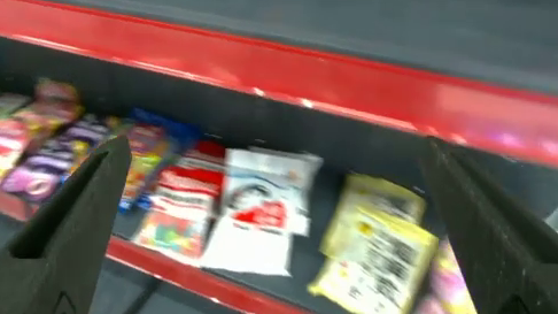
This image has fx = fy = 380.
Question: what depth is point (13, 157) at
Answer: 73.0 cm.

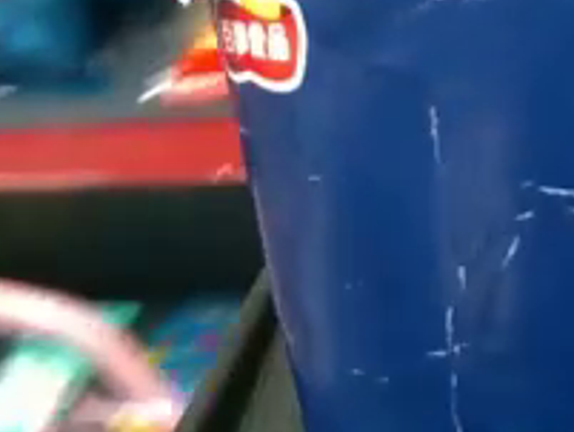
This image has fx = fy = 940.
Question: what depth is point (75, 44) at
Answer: 73.1 cm.

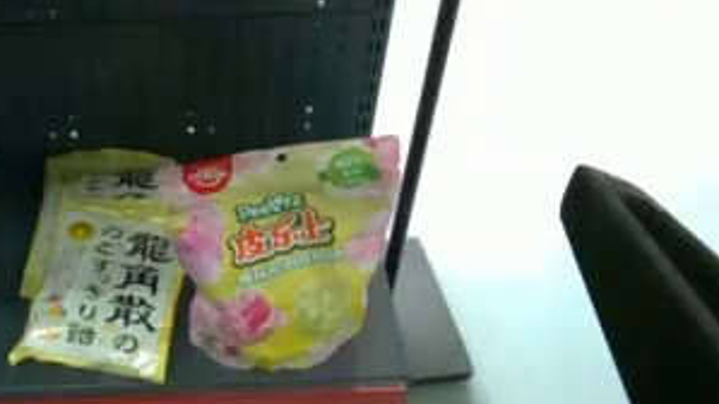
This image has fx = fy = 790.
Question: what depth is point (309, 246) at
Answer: 59.6 cm.

